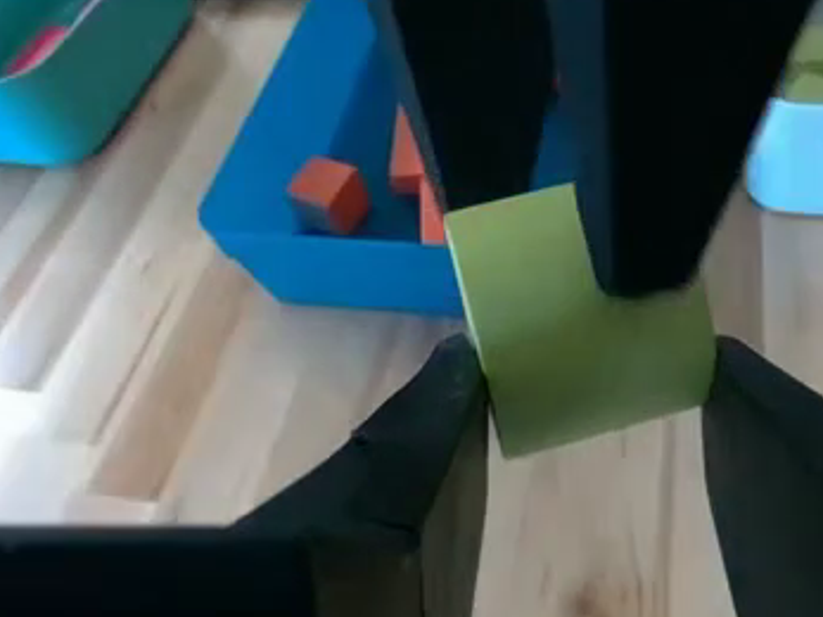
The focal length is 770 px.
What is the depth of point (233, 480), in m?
0.345
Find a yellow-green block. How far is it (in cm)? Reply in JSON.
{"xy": [596, 359], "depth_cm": 9.6}
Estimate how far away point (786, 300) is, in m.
0.369
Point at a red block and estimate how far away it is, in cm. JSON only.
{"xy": [326, 191], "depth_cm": 40.7}
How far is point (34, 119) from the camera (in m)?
0.449
